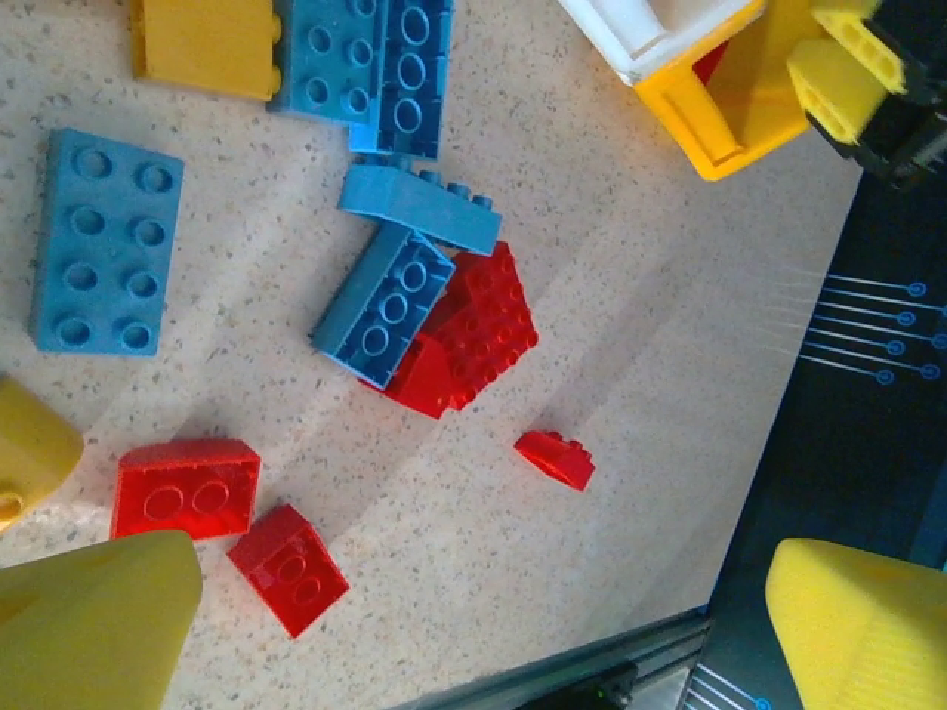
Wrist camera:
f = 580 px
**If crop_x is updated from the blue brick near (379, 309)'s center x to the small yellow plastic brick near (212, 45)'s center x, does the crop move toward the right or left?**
left

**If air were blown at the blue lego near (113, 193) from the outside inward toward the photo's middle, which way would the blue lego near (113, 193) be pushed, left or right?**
right

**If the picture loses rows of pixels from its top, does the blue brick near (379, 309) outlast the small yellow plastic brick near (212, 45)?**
yes

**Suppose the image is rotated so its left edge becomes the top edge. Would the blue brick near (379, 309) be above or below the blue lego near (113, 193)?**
below

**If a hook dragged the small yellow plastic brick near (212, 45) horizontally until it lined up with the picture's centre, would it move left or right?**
right

